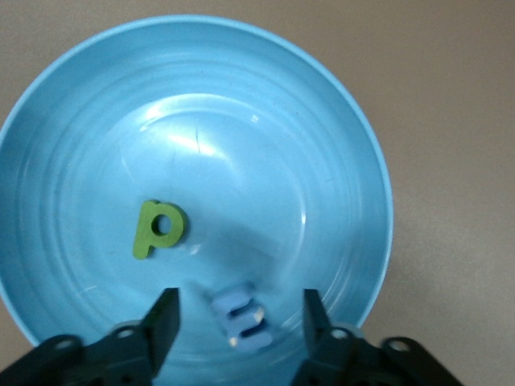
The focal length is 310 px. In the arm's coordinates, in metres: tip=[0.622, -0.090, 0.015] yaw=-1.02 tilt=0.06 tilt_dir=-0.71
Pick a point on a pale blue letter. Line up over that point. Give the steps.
Pale blue letter: at (241, 318)
Where the gripper would land: (240, 308)
Offset right in the picture ~ -0.001 m
Offset up in the picture ~ -0.005 m
Picture right, in the arm's axes = (cos(yaw), sin(yaw)) = (cos(-1.02), sin(-1.02)) = (0.523, -0.852)
Picture up, in the arm's axes = (-sin(yaw), cos(yaw)) = (0.852, 0.523)
Move = offset right * picture right + offset up * picture up = -0.001 * (0.523, -0.852) + (-0.005) * (0.852, 0.523) = (-0.005, -0.002) m
New position = tip + move = (0.622, -0.090) + (-0.005, -0.002) = (0.617, -0.092) m
Length of the move = sqrt((-0.005)**2 + (-0.002)**2) = 0.005 m
Lined up before the move (within 0.02 m)? 0.005 < 0.02, so yes
